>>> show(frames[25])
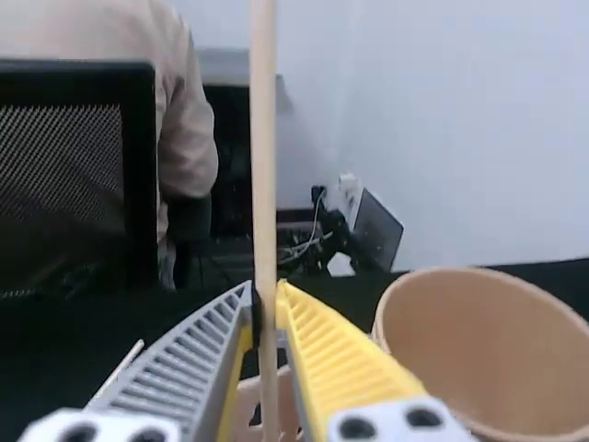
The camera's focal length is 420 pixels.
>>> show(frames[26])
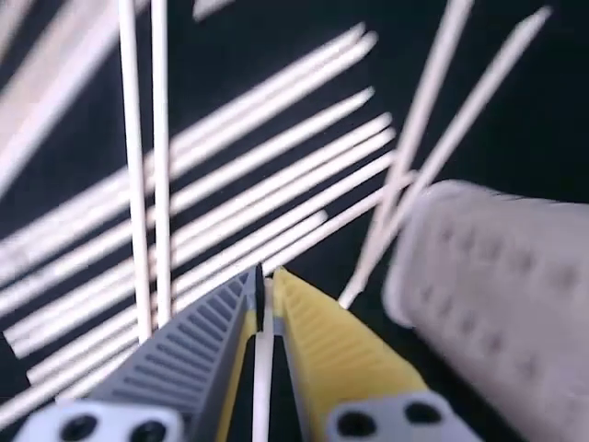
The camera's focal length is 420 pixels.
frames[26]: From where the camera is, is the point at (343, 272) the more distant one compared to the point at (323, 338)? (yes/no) yes
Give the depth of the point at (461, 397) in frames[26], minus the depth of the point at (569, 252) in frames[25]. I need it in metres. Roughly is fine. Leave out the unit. -0.64
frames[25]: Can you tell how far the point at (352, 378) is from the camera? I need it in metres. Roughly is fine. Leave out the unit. 0.09
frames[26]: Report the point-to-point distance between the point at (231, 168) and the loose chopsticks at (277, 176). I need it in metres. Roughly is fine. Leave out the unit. 0.02
